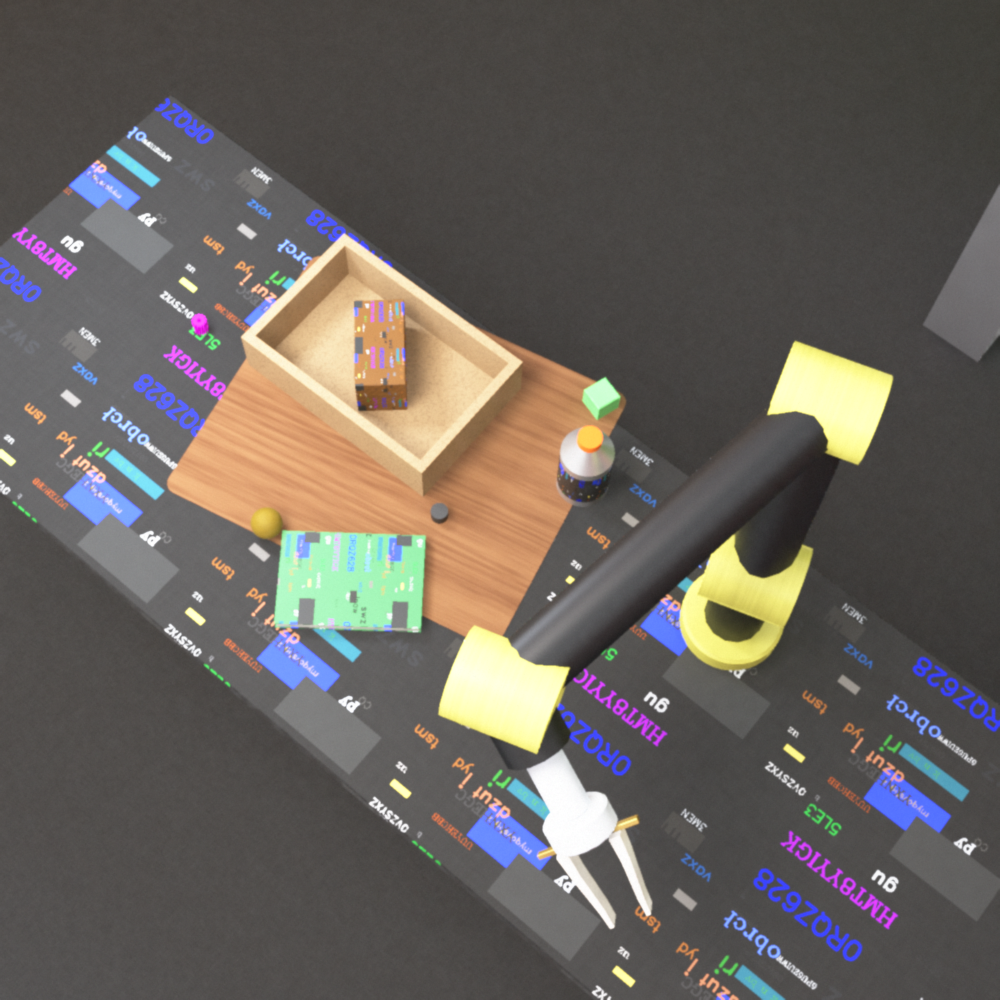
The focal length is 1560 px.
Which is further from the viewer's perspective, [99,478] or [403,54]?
[403,54]

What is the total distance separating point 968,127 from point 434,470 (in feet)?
6.089

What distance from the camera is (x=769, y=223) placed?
10.437ft

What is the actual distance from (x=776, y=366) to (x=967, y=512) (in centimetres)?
45.7

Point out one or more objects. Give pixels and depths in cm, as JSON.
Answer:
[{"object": "box", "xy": [380, 355], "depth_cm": 198.5}, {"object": "cap", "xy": [439, 513], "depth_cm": 196.6}]

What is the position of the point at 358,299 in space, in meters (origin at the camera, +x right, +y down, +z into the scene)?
(-0.190, -0.270, 2.100)

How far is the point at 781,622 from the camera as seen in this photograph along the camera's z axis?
68.58 inches

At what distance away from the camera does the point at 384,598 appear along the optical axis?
1922 mm

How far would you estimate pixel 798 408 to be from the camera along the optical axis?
154.4 cm

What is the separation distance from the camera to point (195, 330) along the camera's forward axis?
2075 mm

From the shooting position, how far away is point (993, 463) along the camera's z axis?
9.780 ft

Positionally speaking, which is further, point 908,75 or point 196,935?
point 908,75

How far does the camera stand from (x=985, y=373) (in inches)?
120.33

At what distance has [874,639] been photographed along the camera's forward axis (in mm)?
1932

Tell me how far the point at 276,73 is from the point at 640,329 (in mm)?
965

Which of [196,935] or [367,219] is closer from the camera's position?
[196,935]

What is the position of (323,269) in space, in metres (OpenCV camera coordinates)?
(-0.230, -0.301, 2.040)

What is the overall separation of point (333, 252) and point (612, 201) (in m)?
1.267
